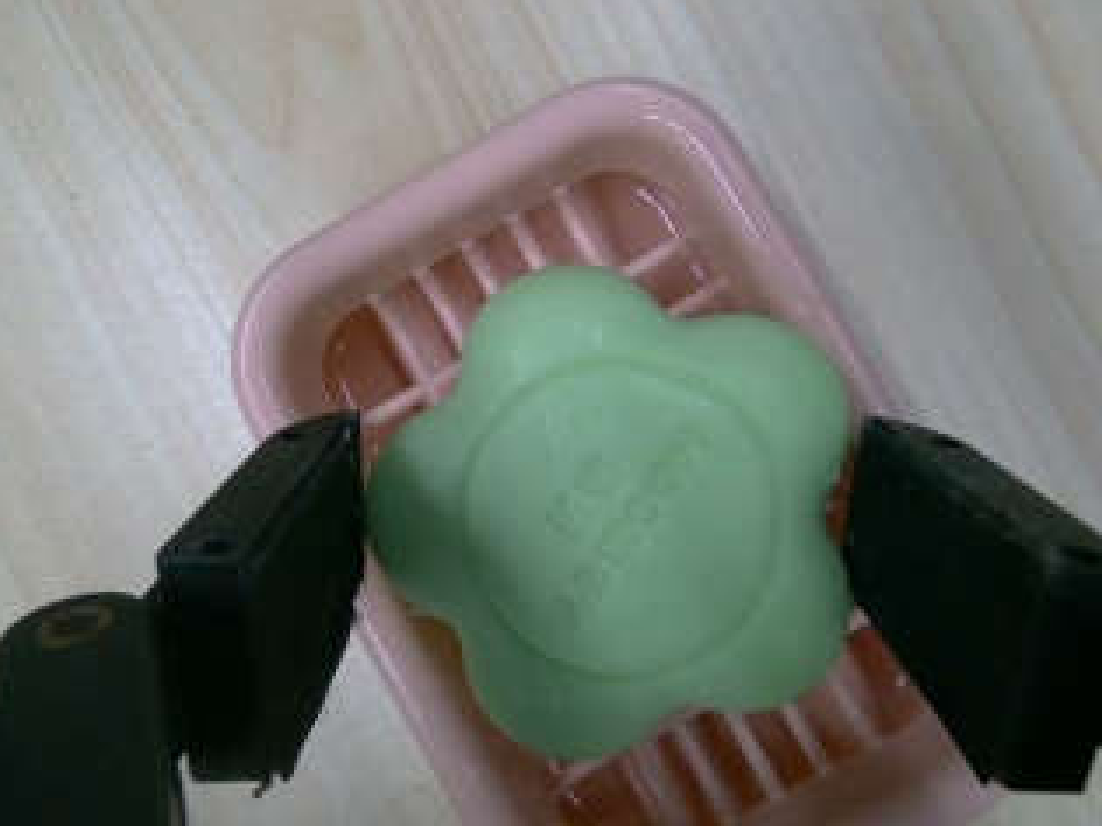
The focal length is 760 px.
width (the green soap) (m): 0.055
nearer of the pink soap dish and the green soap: green soap
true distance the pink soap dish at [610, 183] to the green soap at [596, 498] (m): 0.056
